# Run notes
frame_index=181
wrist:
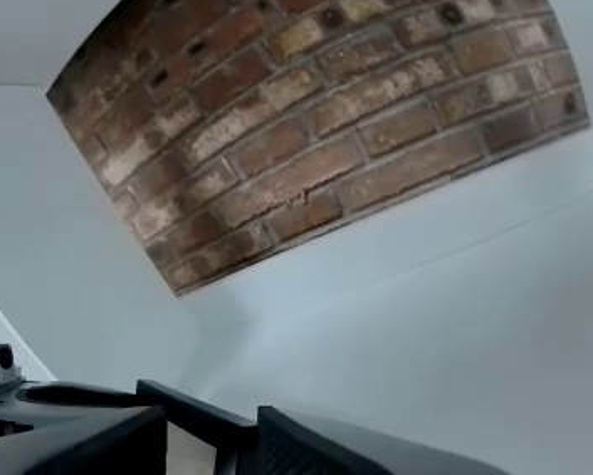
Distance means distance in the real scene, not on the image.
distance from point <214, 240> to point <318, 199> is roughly 19.0 cm
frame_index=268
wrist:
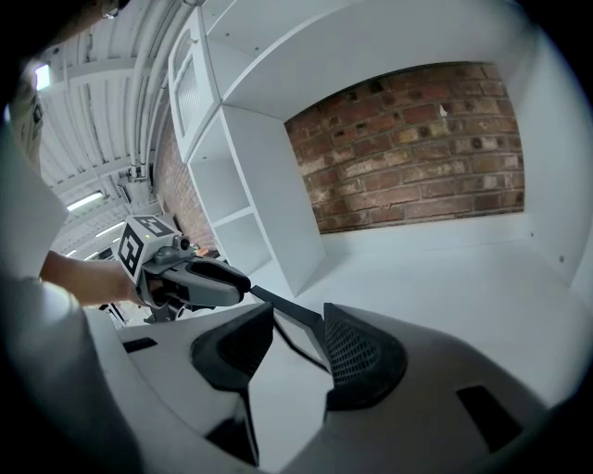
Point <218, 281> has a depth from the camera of 15.8 cm.
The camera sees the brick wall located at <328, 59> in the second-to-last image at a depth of 34.8 cm.
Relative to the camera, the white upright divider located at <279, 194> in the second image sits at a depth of 35.0 cm.
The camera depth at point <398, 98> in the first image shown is 36.5 cm.
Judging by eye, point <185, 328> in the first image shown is 35.8 cm from the camera.
